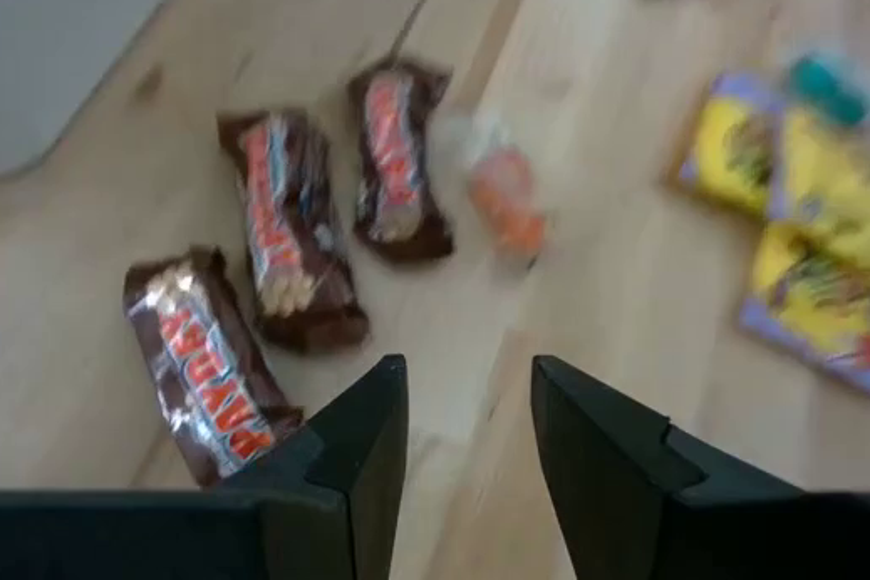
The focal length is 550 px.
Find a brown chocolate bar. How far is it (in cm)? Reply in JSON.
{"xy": [228, 413], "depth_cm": 16.7}
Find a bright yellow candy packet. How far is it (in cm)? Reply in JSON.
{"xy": [813, 310], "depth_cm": 23.2}
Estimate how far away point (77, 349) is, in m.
0.184
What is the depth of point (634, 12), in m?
0.283
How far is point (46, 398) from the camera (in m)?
0.178
